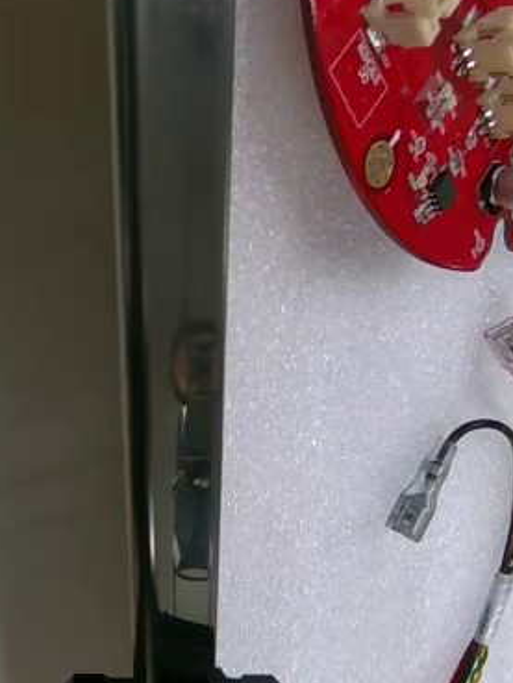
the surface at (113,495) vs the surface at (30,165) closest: The surface at (30,165).
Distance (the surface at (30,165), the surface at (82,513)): 6.4 centimeters.
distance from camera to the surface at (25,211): 10.2 centimeters.
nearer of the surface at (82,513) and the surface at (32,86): The surface at (32,86).
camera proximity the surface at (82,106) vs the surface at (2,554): The surface at (82,106).
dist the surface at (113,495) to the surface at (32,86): 7.3 centimeters.
